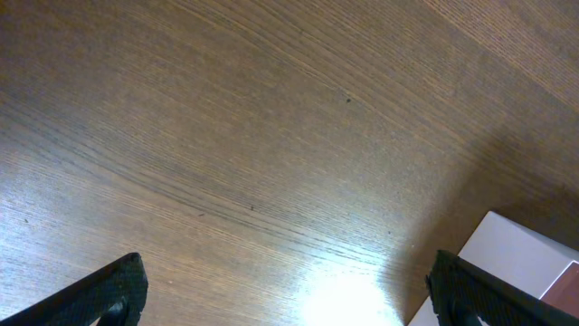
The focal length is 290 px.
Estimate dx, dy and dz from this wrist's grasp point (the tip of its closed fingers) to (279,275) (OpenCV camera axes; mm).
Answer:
(-12, 92, 234)

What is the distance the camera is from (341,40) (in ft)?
0.856

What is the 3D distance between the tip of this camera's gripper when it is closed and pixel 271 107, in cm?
19.6

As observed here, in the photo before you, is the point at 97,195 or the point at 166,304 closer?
the point at 97,195

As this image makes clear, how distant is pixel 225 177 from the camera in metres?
0.285

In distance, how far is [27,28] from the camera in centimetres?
22.5

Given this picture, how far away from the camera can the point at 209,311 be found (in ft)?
1.088

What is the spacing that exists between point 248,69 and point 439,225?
27.4 centimetres

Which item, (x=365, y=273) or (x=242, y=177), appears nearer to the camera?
(x=242, y=177)

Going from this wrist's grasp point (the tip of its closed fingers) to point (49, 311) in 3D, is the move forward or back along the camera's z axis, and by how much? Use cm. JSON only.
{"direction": "back", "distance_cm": 3.5}

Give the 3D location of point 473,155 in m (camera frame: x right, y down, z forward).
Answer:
(0.199, -0.009, 0.317)

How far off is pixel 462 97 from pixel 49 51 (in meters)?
0.372

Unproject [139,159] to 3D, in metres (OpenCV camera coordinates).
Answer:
(-0.138, -0.004, 0.268)

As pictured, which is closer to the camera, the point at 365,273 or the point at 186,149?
the point at 186,149

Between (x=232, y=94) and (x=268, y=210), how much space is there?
0.395ft

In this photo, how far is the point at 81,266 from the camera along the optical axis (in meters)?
0.292

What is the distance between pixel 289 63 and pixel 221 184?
130 mm

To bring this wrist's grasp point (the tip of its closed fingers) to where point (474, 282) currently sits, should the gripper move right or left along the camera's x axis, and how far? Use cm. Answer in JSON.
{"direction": "right", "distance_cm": 4.7}

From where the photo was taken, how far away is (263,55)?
25.6 centimetres

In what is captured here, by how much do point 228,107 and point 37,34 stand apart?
155mm

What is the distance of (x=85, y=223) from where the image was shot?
279 millimetres

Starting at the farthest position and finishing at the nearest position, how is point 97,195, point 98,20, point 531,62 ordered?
point 531,62 > point 97,195 > point 98,20

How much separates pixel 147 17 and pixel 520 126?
0.381 metres

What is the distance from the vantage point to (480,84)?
293 millimetres

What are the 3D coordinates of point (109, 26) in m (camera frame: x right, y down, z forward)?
(-0.145, -0.109, 0.232)

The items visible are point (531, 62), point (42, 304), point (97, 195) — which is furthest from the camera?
point (531, 62)

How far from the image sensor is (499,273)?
302mm
